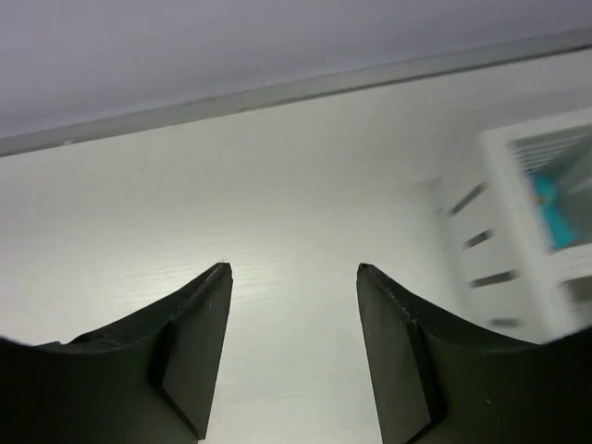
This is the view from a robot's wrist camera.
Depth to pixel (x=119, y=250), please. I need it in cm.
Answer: approximately 38.6 cm
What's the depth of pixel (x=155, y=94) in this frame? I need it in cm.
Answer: approximately 42.2 cm
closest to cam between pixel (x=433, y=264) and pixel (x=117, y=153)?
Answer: pixel (x=433, y=264)
